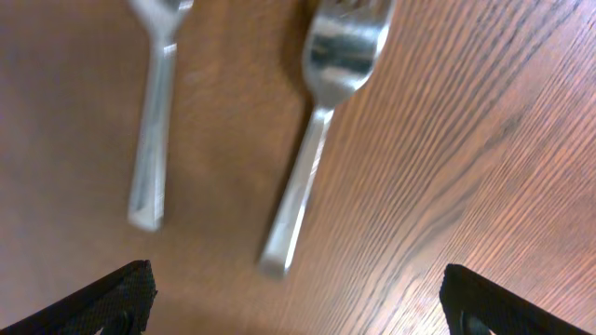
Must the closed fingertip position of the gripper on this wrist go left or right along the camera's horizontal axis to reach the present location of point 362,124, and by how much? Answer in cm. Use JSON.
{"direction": "right", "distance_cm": 3.2}

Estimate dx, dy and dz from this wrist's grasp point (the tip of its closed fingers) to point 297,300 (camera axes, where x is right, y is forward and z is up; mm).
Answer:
(2, 110, -56)

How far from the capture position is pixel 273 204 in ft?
0.562

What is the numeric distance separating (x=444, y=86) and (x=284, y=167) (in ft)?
0.273

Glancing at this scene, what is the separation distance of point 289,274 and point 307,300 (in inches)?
1.02

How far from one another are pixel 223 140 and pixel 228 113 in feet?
0.052

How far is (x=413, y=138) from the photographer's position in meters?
0.140

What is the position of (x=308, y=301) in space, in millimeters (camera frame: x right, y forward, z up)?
(9, 204, -92)

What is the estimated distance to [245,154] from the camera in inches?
6.26

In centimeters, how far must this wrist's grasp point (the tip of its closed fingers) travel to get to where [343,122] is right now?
7.7

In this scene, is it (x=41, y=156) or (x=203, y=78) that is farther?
(x=41, y=156)

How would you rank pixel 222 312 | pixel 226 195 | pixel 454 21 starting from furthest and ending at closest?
1. pixel 222 312
2. pixel 226 195
3. pixel 454 21

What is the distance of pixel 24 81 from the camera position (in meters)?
0.161

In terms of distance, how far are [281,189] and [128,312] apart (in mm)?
96

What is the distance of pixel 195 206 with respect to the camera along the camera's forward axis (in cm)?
18.1

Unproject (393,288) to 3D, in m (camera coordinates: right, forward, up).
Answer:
(0.061, 0.186, -0.075)

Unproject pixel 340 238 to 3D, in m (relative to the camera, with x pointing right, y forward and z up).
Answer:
(0.026, 0.175, -0.042)

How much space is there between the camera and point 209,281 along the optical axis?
0.692 feet

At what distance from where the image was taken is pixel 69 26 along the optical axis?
14.3cm

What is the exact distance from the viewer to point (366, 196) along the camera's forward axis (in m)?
0.159

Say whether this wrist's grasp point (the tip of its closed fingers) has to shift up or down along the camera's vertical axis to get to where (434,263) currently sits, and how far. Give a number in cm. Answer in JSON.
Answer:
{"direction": "down", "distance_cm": 2.1}

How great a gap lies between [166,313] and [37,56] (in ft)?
0.636

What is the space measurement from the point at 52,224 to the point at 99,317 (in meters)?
0.188

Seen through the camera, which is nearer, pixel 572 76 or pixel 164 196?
pixel 572 76

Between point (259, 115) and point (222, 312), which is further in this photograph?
point (222, 312)

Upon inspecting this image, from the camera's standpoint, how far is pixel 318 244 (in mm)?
179

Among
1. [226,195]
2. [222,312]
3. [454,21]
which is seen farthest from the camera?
[222,312]
